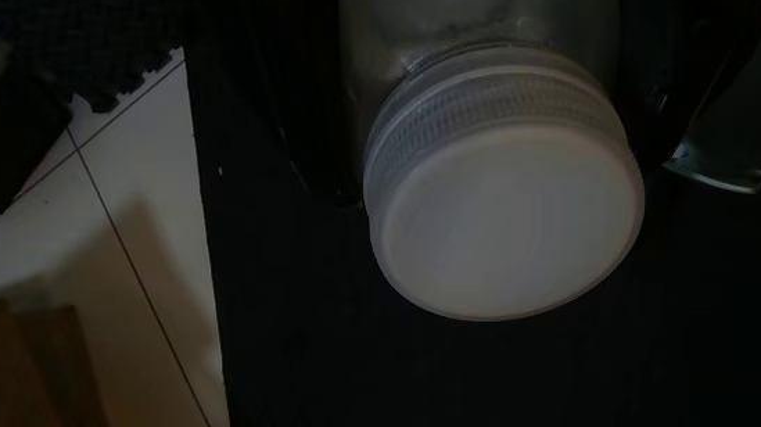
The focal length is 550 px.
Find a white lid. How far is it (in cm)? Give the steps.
Pixel: (503, 192)
Endpoints: (370, 226), (625, 141)
Span in the image = sqrt((625 - 370)^2 + (226 - 141)^2) = 269 px
Real span: about 3.2 cm
Depth = focal length * real span / span in the image = 550 * 3.2 / 269 = 6.5 cm
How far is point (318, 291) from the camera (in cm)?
74.0
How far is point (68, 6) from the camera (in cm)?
71.5
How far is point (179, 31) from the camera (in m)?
0.770
